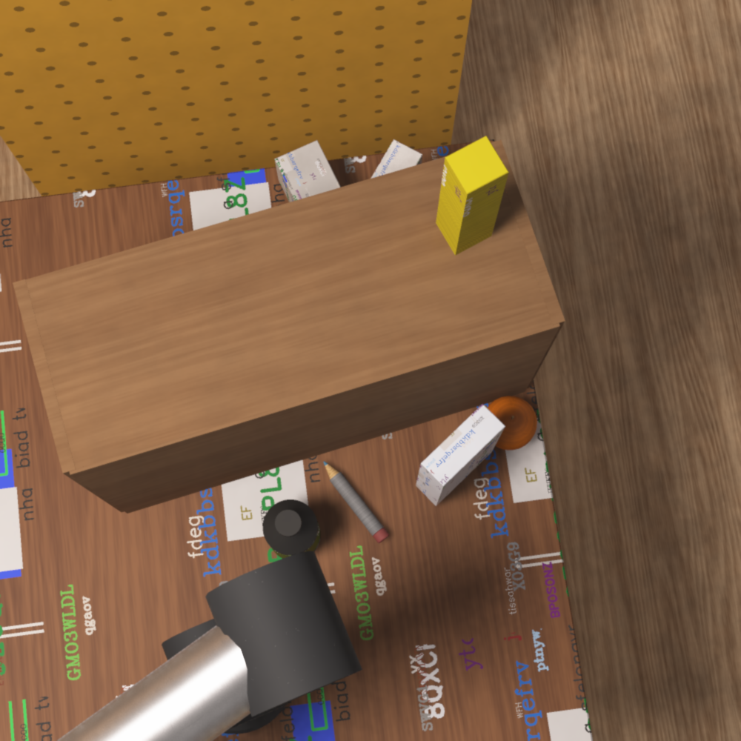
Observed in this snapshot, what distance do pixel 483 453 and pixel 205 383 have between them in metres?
0.377

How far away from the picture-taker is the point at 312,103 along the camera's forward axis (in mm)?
2178

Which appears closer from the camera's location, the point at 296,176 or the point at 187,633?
the point at 187,633

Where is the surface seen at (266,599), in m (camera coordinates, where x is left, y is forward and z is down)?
(0.089, 1.166, 0.196)

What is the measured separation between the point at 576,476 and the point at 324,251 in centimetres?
121.4

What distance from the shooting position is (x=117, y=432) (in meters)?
1.380

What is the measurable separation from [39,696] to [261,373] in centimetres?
54.4

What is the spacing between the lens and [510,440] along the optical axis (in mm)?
1659

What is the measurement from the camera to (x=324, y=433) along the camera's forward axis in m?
1.580

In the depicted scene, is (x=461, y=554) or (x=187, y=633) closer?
(x=187, y=633)

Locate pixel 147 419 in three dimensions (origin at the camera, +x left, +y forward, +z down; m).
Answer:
(0.225, 1.383, 0.049)

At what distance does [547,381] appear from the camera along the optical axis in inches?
100.46

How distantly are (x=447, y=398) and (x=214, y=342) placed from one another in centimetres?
32.8

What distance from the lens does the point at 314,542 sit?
1608 mm

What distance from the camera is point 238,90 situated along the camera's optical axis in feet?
6.871

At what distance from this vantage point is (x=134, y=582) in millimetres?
1673

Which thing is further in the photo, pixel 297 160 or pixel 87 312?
pixel 297 160

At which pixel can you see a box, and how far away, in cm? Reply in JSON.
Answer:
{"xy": [470, 195], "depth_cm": 124.9}
